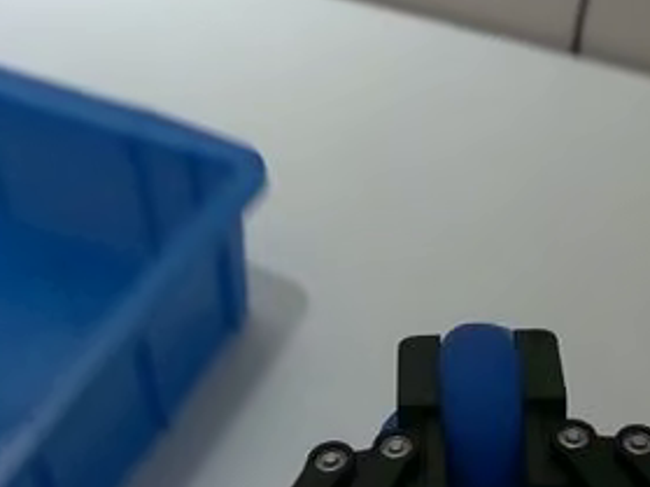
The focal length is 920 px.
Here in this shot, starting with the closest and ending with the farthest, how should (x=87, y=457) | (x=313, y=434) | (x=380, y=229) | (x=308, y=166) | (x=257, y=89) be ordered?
(x=87, y=457) → (x=313, y=434) → (x=380, y=229) → (x=308, y=166) → (x=257, y=89)

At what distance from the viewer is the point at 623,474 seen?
0.141 m

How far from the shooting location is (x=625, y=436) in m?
0.144

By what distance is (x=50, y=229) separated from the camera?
0.393m

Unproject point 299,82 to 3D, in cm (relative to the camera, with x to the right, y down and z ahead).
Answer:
(-1.3, -8.4, 48.0)

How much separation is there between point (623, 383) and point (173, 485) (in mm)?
162

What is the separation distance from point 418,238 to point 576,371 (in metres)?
0.091

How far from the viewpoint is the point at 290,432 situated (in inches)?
12.99

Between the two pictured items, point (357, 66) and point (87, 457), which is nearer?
point (87, 457)

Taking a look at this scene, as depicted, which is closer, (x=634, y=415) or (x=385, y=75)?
(x=634, y=415)

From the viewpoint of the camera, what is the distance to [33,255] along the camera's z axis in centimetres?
38.5

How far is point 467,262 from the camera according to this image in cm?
38.7

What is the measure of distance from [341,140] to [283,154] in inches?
1.15

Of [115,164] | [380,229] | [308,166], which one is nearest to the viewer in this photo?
[115,164]

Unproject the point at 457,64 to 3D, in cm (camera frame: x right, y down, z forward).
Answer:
(7.2, -9.8, 49.0)

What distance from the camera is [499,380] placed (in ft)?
0.512

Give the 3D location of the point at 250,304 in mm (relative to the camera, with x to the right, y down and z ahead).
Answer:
(-28, 23, 373)

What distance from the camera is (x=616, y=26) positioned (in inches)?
19.09

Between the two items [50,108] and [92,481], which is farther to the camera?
[50,108]

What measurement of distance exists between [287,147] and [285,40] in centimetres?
9.1

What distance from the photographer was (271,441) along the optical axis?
328mm

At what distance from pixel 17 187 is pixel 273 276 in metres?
0.108

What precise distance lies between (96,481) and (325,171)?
18.2cm
